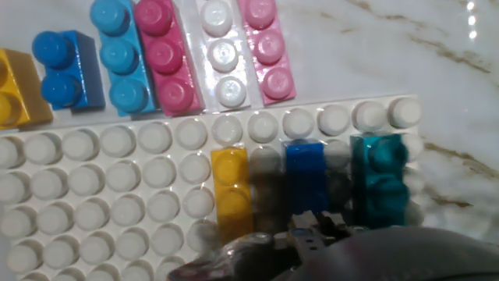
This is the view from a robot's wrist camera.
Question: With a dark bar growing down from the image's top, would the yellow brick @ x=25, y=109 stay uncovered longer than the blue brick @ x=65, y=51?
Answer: yes

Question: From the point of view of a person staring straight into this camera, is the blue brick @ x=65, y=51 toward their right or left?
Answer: right

